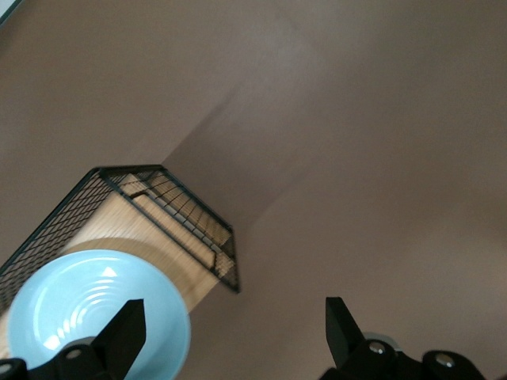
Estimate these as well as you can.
Relative to the end effector, the plate at (x=64, y=305) falls on the left.
Going by the hand-eye camera, the hand must shift toward the plate at (x=64, y=305) down.
Along the tool axis, the plate at (x=64, y=305) sits beyond the tool tip by 15.2 cm.
